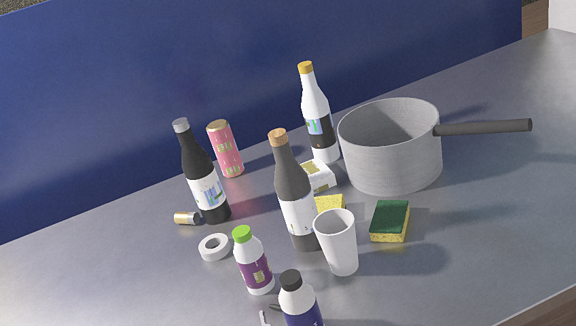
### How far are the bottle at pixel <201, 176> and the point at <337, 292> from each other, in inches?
Approx. 14.0 in

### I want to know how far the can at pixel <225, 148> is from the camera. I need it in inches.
Approx. 44.6 in

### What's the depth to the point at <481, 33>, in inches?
Approx. 61.1 in

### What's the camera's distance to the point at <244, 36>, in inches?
Approx. 51.6 in

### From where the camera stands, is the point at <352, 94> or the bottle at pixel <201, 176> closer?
The bottle at pixel <201, 176>

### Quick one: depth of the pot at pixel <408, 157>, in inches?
Approx. 36.1 in

